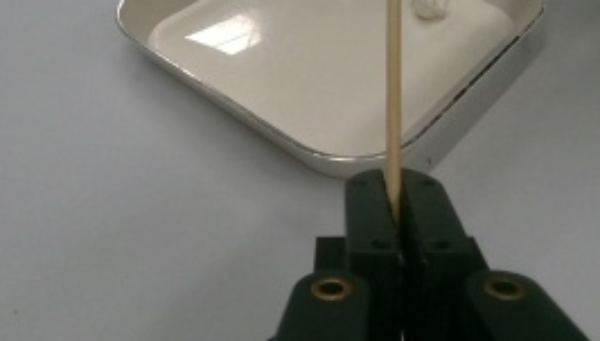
Query: What depth would a depth sensor at the camera report for pixel (140,299)?
a) 3.0 inches
b) 24.1 inches
c) 6.0 inches
d) 12.0 inches
Result: c
Query: Pixel (283,30) is how far from pixel (526,159)?
a) 2.3 inches
b) 4.9 inches
Result: b
Query: Which of these is closer to the viewer: pixel (526,159) or pixel (156,299)?
a) pixel (526,159)
b) pixel (156,299)
Result: b
Query: farther from camera: pixel (594,276) than pixel (283,30)?
a) No
b) Yes
Result: a
Query: is pixel (294,233) further away than 5 inches from cam
a) No
b) Yes
Result: b
Query: How far is pixel (427,30) to pixel (156,299)?
a) 26.8 inches
b) 6.5 inches
c) 13.2 inches
d) 54.4 inches
Result: b
Query: Measure the straight-line distance from pixel (594,276) to pixel (294,233).
a) 6.6 inches
b) 1.3 inches
c) 2.2 inches
d) 3.8 inches
Result: d
